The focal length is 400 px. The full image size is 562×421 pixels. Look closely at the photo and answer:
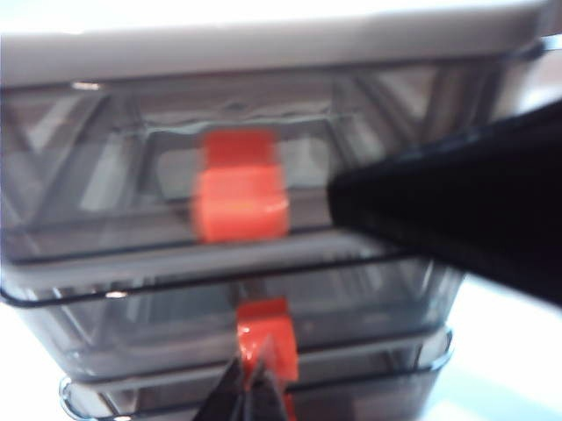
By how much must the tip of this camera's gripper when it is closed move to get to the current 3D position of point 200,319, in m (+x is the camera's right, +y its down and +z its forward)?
(-0.017, -0.005, 0.026)

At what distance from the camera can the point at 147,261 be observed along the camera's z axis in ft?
0.32

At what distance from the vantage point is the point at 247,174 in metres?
0.08

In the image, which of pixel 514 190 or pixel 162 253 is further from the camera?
pixel 162 253

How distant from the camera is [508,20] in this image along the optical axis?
83mm

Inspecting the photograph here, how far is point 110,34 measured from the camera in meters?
0.08

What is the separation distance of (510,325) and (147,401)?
17.5 cm

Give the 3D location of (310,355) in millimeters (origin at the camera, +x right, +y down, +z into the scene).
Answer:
(7, 47, 130)

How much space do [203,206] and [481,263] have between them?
0.05 metres

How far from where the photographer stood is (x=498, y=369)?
7.27 inches

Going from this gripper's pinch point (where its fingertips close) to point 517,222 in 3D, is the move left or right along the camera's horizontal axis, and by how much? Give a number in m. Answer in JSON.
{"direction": "right", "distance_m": 0.045}

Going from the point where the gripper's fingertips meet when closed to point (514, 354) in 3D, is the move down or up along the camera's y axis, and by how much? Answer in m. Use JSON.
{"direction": "down", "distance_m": 0.031}

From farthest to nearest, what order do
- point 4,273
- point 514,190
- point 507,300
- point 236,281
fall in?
1. point 507,300
2. point 236,281
3. point 4,273
4. point 514,190

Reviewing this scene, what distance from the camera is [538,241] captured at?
62 mm

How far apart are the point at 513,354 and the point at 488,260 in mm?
157

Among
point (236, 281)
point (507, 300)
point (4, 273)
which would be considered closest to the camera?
point (4, 273)

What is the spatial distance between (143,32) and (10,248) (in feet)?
0.20

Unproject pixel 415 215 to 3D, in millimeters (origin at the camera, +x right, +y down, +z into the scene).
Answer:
(22, 1, 70)

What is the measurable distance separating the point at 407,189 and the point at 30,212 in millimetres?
87

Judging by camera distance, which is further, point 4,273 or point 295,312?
point 295,312

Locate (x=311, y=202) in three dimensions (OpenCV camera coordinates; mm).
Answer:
(6, -2, 100)

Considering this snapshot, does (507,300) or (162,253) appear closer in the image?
(162,253)

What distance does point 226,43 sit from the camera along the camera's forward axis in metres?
0.08

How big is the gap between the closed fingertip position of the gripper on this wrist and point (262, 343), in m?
0.01

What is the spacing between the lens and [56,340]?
118mm

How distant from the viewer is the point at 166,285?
0.11 m
